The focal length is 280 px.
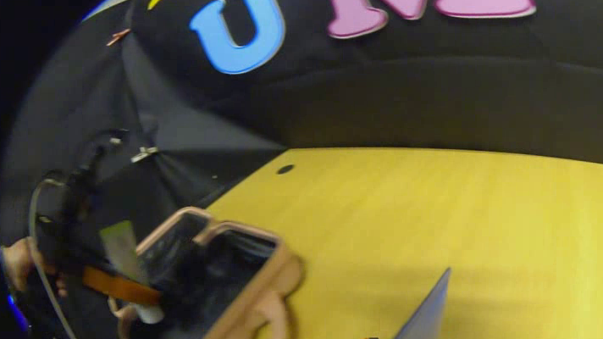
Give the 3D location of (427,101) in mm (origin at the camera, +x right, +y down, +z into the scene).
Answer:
(239, -167, 493)

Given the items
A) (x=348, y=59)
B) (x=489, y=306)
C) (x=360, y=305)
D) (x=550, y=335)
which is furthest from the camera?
(x=348, y=59)

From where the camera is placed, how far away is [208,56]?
0.72 meters

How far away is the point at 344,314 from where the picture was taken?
0.28 m

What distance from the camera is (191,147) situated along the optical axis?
95.7 cm

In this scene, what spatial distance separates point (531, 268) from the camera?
0.21m

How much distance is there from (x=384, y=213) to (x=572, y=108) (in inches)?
16.24

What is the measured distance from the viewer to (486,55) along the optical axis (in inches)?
13.60

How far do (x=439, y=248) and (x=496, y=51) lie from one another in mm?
382

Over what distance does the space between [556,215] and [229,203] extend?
0.79m

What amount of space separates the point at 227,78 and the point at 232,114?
0.594 ft

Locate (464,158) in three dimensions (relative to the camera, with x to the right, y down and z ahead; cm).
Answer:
(33.4, -4.0, 49.2)

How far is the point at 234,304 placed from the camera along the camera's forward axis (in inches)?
10.88

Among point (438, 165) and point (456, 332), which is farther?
point (438, 165)

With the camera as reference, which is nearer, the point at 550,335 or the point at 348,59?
the point at 550,335

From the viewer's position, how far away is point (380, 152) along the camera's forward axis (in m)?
0.67

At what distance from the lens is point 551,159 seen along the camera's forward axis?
1.202ft

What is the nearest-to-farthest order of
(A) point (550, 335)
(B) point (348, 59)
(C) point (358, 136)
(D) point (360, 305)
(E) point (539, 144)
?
(A) point (550, 335)
(D) point (360, 305)
(E) point (539, 144)
(B) point (348, 59)
(C) point (358, 136)

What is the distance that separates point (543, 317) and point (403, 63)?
51.4 centimetres

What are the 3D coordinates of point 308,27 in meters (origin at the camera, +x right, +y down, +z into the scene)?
(-0.017, -0.350, 0.517)

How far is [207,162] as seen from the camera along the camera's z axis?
98.9 centimetres

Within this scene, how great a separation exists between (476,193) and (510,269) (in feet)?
0.60

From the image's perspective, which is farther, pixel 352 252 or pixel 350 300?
pixel 352 252
